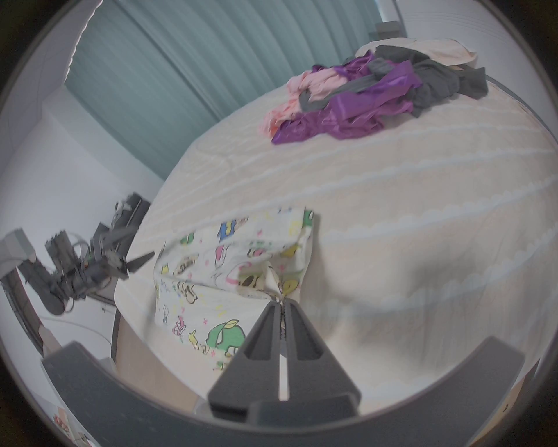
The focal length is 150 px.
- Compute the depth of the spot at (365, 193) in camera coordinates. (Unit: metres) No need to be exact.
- 0.17 m.
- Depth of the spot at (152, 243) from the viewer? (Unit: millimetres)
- 454 mm.
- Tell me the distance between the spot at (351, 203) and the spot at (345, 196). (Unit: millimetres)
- 13 mm.
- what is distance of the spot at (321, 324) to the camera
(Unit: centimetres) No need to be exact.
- 12 cm.
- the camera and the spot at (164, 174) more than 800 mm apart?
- Yes.
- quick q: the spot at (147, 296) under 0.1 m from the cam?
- No.
